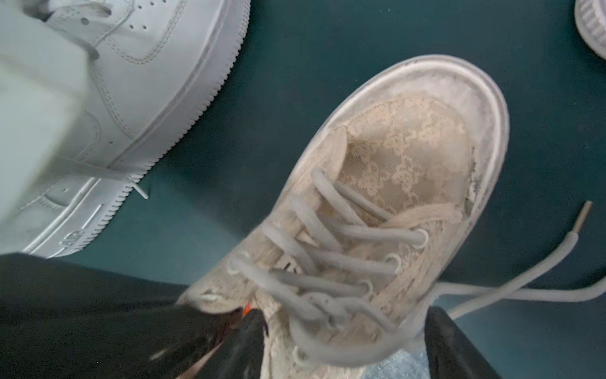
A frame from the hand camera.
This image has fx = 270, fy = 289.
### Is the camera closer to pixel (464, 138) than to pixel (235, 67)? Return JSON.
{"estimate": true}

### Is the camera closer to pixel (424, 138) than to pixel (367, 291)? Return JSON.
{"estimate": false}

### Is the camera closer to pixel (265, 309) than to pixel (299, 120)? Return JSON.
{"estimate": true}

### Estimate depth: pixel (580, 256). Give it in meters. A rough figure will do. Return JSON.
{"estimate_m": 0.14}

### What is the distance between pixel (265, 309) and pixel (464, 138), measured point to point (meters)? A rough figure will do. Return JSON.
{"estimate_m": 0.11}

